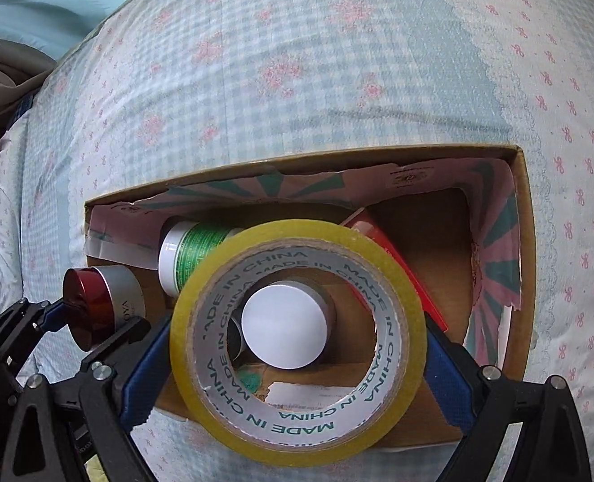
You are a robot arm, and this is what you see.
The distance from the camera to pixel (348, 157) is 5 inches.
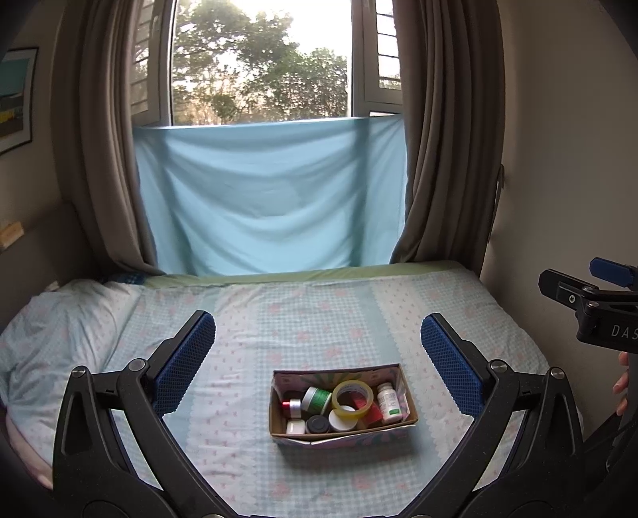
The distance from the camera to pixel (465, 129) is 32 inches.
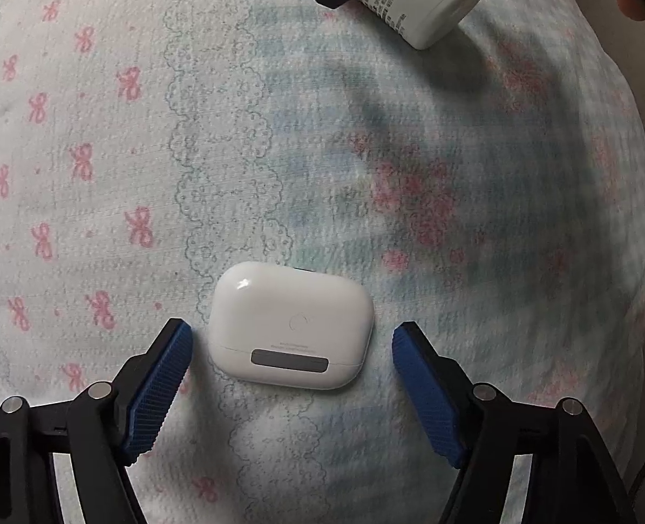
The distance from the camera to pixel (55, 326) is 4 inches.
